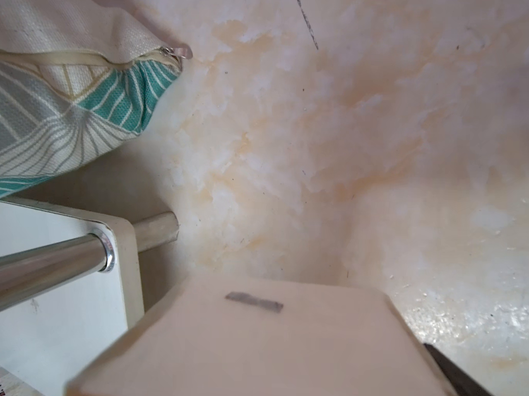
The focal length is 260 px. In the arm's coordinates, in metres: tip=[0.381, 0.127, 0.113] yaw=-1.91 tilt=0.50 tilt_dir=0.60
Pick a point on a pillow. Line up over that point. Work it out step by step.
Pillow: pixel (42, 74)
Spot straight below the gripper: (346, 271)
Gap right in the image ≈ -0.166 m
Gap up in the image ≈ 0.118 m
Image right, in the arm's axes = (cos(yaw), sin(yaw)) = (cos(-1.91), sin(-1.91)) = (-0.333, -0.943)
Image up, in the arm's axes = (-sin(yaw), cos(yaw)) = (0.943, -0.333)
Move = gap right * image right + gap up * image up = -0.166 * (-0.333, -0.943) + 0.118 * (0.943, -0.333) = (0.167, 0.117) m
New position = tip + move = (0.381, 0.127) + (0.167, 0.117) = (0.548, 0.244) m
Length of the move = sqrt(0.167^2 + 0.117^2) = 0.204 m
Lined up to begin with (within 0.02 m)? 0.204 >= 0.02, so no
